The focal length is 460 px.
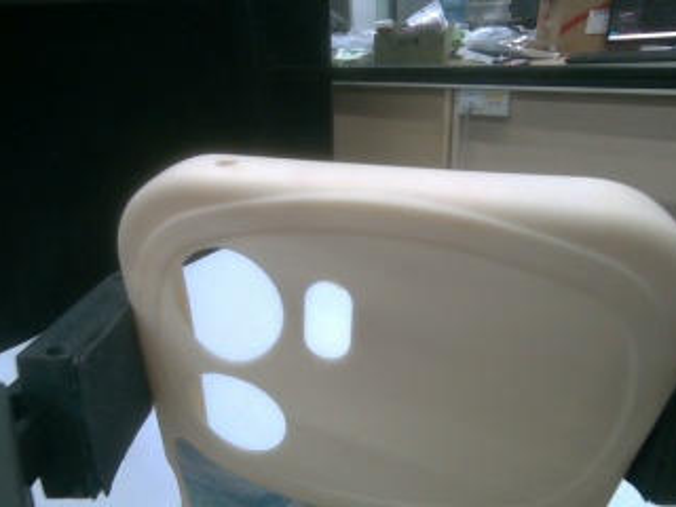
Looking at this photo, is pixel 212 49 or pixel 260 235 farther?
pixel 212 49

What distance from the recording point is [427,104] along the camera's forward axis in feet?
5.60

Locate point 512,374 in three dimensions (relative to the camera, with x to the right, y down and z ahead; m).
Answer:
(0.025, 0.018, 0.068)

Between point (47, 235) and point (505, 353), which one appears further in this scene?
point (47, 235)

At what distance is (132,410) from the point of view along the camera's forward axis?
0.08 meters

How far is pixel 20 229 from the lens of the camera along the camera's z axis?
0.97 metres

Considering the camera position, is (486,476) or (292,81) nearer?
(486,476)

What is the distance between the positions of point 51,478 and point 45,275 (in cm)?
116.1

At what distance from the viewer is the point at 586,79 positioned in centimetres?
91.5

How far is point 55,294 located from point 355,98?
4.459ft

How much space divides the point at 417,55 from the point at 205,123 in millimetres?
799

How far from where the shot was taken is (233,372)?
78 millimetres

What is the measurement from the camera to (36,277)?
3.345ft

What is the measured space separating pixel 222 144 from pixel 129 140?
12.93 inches

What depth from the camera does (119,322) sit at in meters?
0.07

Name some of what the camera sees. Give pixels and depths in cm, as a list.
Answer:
- case (410, 339): 6.9 cm

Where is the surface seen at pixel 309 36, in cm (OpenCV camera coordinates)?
(-8.4, -62.7, 132.3)

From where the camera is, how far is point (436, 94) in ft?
5.48
